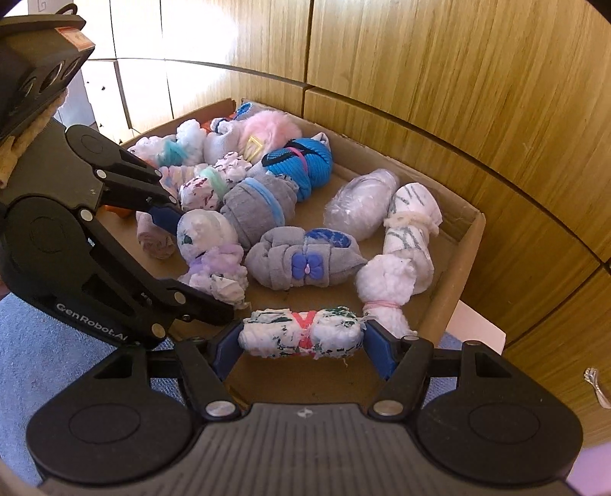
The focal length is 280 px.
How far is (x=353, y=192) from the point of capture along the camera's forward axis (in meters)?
0.216

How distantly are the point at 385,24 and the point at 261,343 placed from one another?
0.243 m

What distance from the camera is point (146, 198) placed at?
160 mm

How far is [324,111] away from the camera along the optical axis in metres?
0.261

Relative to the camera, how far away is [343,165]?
272 millimetres

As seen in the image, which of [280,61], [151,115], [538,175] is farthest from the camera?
[151,115]

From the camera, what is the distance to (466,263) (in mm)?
165

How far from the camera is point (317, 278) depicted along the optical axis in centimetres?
17.2

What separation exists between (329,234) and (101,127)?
1323 millimetres

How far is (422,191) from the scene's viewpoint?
0.716 feet

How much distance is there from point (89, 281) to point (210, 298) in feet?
0.234

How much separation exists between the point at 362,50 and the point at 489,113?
118mm

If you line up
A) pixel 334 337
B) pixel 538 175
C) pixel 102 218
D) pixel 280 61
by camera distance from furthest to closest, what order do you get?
pixel 280 61 → pixel 102 218 → pixel 538 175 → pixel 334 337

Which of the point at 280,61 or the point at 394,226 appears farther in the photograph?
the point at 280,61

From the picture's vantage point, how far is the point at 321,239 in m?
0.178

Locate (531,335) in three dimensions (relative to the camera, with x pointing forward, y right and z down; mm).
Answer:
(231, 244, 82)

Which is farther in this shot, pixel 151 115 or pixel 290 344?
pixel 151 115

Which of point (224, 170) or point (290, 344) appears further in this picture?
point (224, 170)

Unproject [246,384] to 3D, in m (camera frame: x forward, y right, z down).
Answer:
(0.150, -0.035, 0.072)

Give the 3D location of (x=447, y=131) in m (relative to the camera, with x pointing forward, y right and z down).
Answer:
(0.191, 0.111, -0.103)

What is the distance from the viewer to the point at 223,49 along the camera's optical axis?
286 millimetres

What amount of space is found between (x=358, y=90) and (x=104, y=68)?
90.5cm

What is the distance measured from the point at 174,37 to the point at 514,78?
477 millimetres
